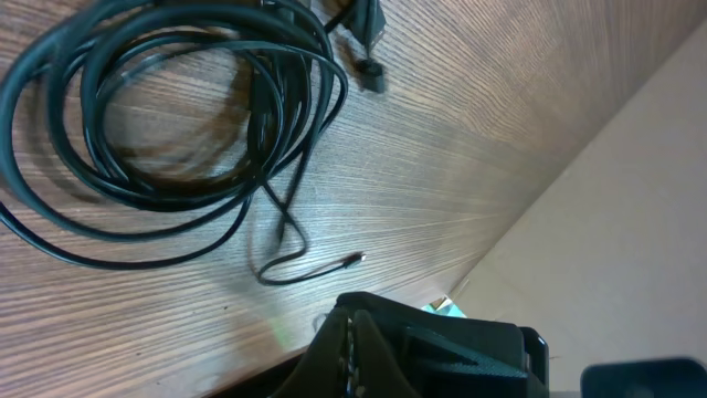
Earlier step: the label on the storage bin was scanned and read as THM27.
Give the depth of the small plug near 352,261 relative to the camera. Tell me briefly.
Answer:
About 35.2 centimeters from the camera.
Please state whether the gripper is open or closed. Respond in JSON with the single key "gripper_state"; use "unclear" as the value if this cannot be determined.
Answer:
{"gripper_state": "unclear"}
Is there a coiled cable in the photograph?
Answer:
Yes, there is.
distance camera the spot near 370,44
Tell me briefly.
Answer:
17.6 centimeters from the camera.
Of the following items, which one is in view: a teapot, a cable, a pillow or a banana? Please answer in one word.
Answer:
Cable
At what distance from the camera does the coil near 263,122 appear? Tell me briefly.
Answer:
16.1 centimeters, roughly.
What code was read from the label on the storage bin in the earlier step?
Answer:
The code read from the storage bin's label was THM27.
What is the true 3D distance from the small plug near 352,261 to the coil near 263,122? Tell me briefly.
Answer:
roughly 21.6 centimeters
